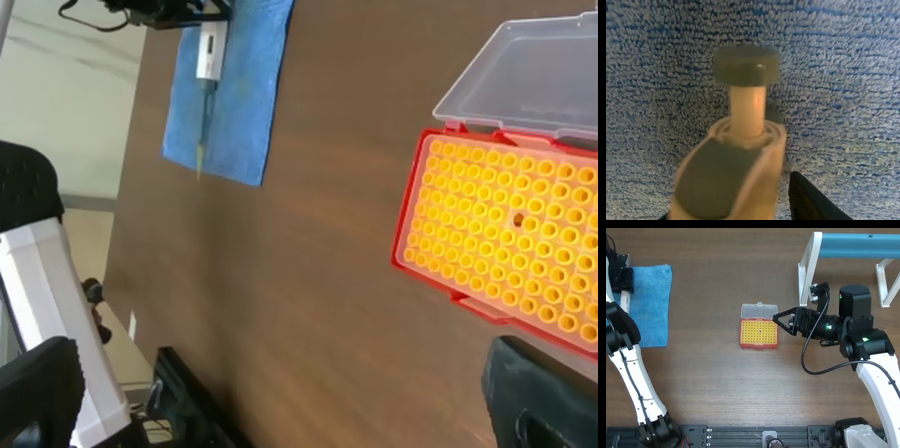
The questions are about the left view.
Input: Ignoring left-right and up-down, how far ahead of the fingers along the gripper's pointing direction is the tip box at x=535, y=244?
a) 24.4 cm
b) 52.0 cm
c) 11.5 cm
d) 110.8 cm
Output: c
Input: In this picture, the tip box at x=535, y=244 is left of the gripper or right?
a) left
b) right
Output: b
